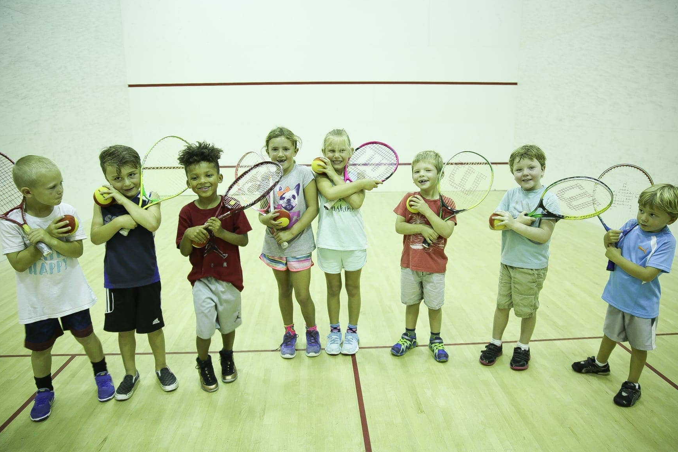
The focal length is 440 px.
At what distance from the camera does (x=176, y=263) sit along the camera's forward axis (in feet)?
10.9

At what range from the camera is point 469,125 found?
5797 millimetres

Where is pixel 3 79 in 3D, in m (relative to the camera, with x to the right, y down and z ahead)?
(-2.55, -1.11, 3.34)

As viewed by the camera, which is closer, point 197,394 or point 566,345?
point 197,394

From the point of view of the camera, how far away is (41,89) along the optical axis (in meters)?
3.79

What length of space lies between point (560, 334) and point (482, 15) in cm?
466

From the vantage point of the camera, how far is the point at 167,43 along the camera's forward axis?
5.39 metres

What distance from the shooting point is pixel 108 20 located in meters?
5.00

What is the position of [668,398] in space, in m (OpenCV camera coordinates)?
(1.29, 0.68, 1.70)

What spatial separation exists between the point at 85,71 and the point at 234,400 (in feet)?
13.7

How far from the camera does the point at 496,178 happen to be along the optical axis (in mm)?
5975

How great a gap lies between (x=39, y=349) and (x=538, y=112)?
5.39 meters

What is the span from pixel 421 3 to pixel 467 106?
55.3 inches

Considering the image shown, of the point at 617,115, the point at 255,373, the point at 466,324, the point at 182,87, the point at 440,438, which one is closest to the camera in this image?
the point at 440,438

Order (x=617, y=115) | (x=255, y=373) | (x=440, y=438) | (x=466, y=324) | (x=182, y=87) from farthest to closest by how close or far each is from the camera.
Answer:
1. (x=182, y=87)
2. (x=617, y=115)
3. (x=466, y=324)
4. (x=255, y=373)
5. (x=440, y=438)

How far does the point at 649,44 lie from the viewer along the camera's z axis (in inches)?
139

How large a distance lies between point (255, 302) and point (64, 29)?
3.41m

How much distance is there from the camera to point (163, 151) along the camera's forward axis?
5.38 metres

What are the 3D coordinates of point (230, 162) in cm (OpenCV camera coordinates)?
(-141, -83, 568)

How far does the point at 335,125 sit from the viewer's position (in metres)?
5.68

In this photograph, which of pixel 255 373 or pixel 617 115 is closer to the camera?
pixel 255 373

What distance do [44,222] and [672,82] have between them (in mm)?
4153

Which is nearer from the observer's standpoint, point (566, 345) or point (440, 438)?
point (440, 438)
